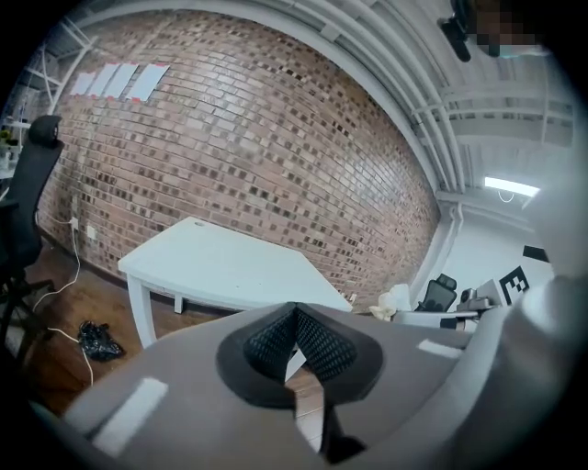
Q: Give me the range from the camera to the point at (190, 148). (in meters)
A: About 0.618 metres
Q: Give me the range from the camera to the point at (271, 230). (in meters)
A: About 0.943 metres
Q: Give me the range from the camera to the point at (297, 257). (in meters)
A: About 0.892 metres
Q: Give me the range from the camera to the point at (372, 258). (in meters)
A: About 1.448 metres
